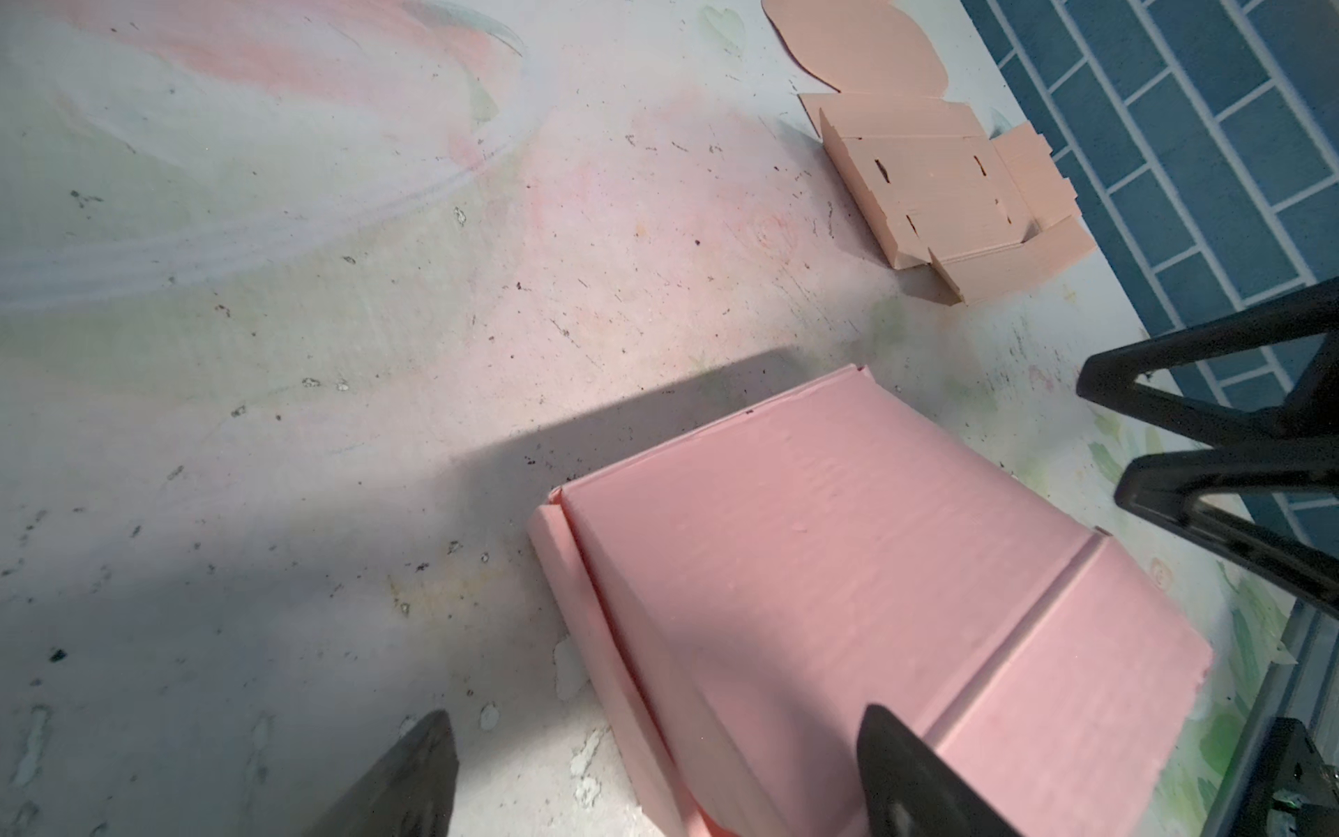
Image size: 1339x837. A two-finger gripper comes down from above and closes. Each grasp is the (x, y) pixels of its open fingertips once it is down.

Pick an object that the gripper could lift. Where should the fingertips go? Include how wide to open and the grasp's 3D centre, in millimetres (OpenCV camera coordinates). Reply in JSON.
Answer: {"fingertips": [[831, 213], [872, 178]], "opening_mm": 65, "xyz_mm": [136, -165, 316]}

